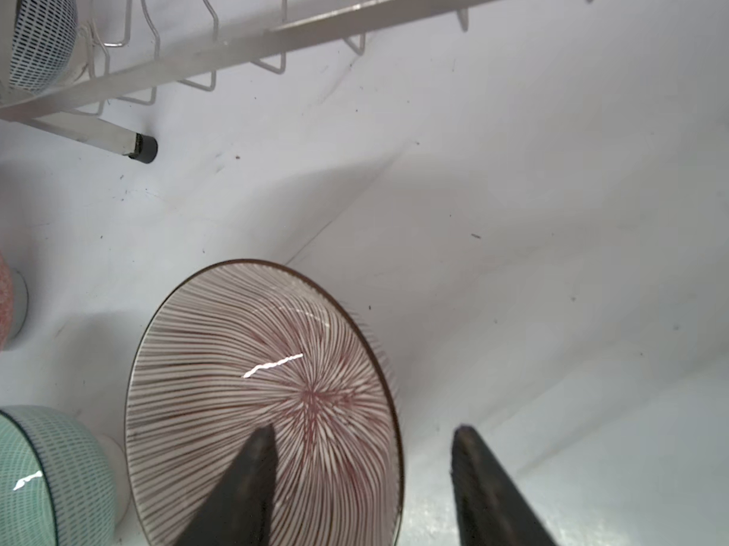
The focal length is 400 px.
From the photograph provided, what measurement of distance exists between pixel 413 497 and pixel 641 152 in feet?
0.521

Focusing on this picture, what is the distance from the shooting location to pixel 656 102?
5.59 inches

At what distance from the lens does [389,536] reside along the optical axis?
130mm

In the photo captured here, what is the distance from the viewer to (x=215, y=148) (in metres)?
0.219

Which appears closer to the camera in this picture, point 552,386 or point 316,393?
point 552,386

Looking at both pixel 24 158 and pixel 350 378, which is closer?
pixel 350 378

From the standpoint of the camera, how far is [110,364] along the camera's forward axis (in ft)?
0.822

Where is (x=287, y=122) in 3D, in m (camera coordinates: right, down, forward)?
(-0.041, -0.075, 0.201)

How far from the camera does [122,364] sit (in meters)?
0.247

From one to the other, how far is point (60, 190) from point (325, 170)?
0.208m

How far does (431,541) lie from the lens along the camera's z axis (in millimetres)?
180

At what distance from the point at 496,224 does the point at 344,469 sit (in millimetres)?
115

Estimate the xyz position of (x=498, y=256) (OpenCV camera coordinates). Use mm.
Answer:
(55, -7, 165)

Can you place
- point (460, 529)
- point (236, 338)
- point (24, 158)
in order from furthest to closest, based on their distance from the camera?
point (24, 158)
point (236, 338)
point (460, 529)

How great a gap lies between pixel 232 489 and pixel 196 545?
0.011 meters

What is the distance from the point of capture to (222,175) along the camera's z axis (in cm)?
21.7

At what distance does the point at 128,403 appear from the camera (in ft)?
0.535
